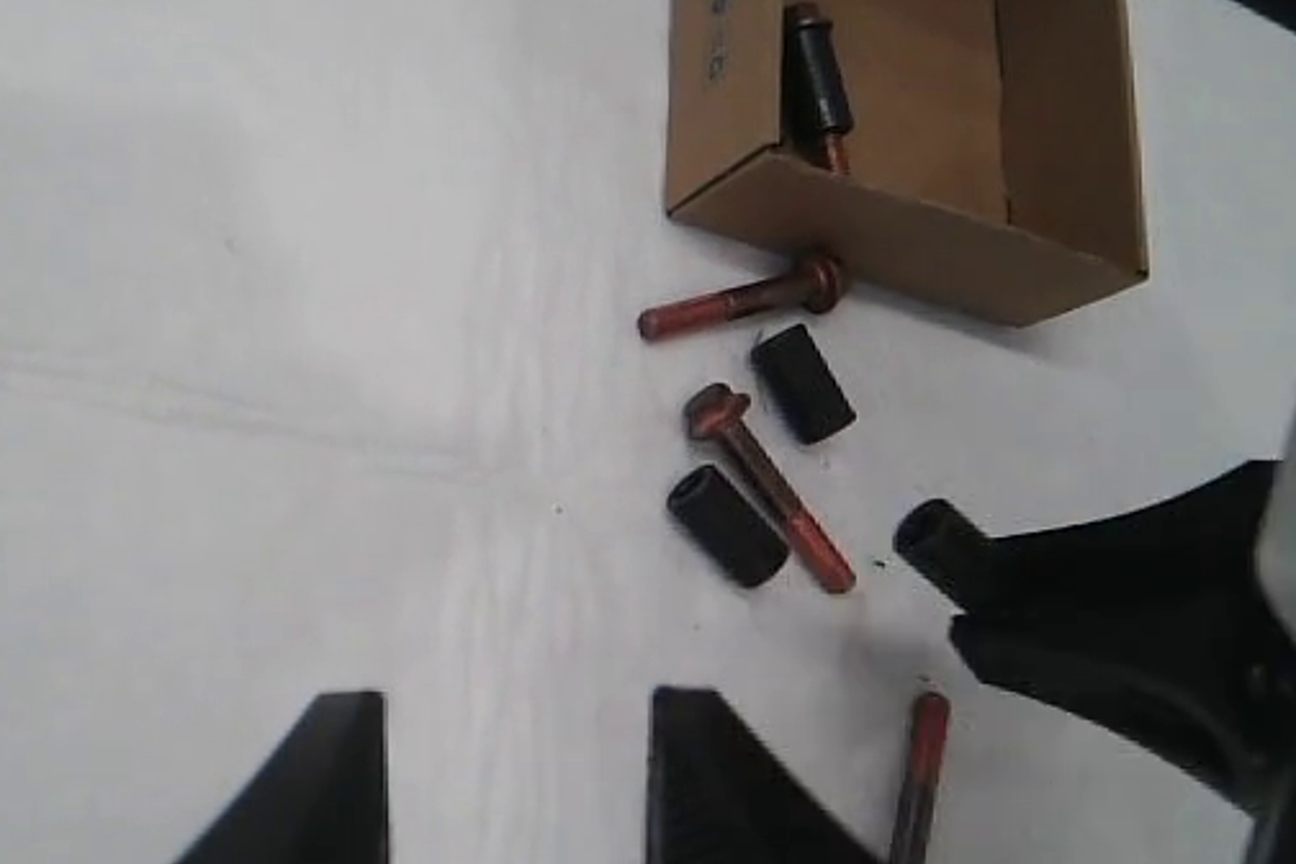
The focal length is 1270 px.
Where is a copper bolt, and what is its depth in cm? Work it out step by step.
Position in the image: (716, 410)
Endpoints: (699, 394), (850, 566)
Span in the image = √((850 − 699)² + (566 − 394)²) = 229 px
Actual span ≈ 7.0 cm
Distance from the camera = focal length × actual span ÷ span in the image = 1270 × 7.0 ÷ 229 = 38.8 cm
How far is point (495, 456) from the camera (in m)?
0.34
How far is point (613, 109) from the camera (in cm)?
39.0
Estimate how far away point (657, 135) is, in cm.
39.6
